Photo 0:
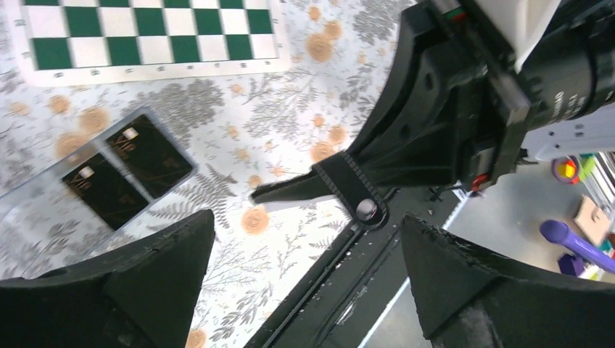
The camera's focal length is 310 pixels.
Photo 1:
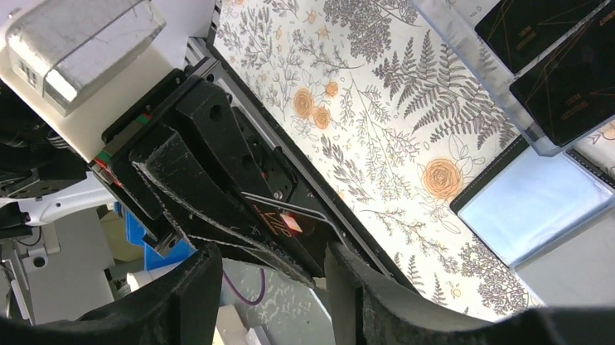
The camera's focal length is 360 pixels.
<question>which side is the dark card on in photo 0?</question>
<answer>left</answer>
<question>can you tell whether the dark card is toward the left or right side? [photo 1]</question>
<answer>right</answer>
